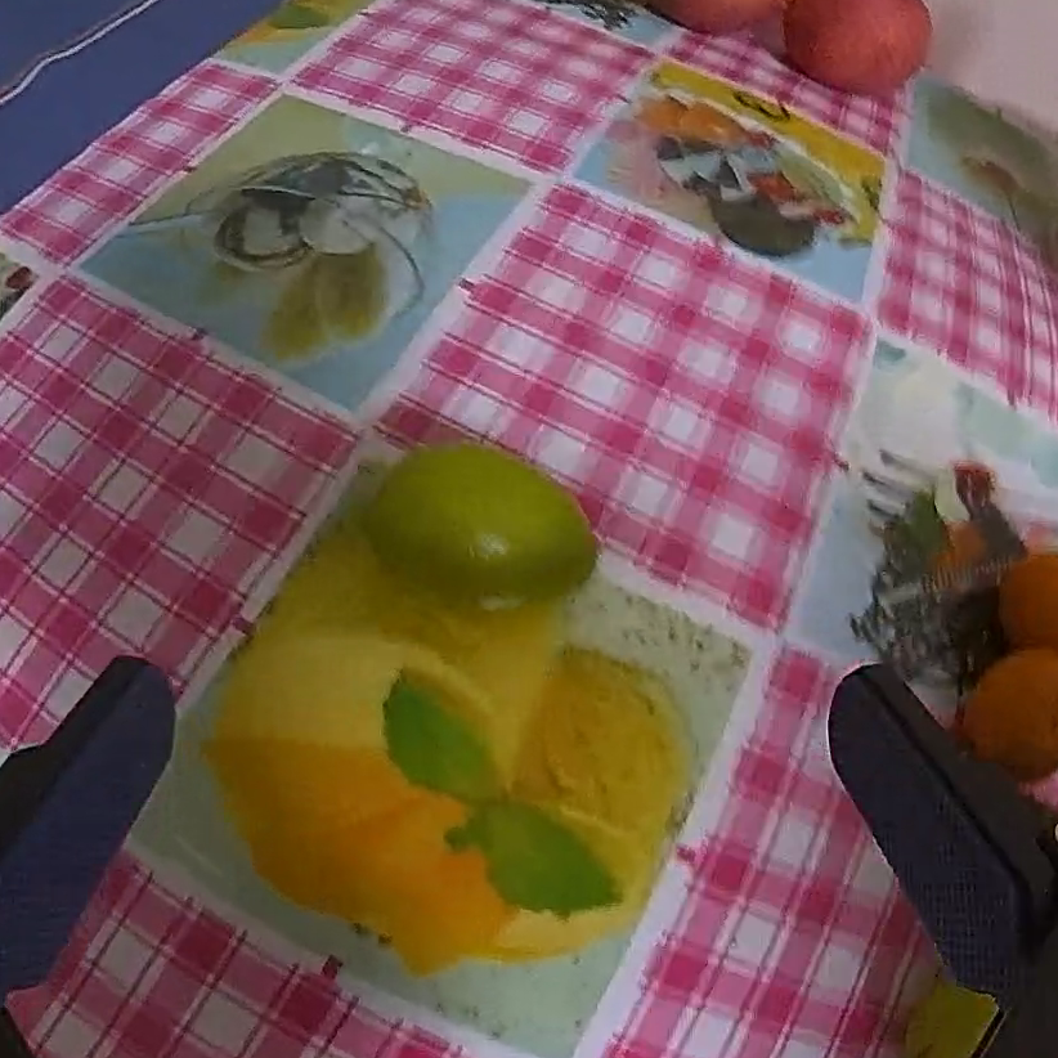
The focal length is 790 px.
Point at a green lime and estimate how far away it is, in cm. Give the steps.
Position in the image: (478, 527)
Edge pixels: (398, 461), (554, 602)
Apparent span = sqrt((554 - 398)^2 + (602 - 461)^2) = 210 px
True span ≈ 4.8 cm
Depth = focal length * true span / apparent span = 790 * 4.8 / 210 = 18.1 cm
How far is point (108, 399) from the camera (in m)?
0.211
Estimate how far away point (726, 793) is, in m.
0.171
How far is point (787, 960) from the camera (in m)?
0.148
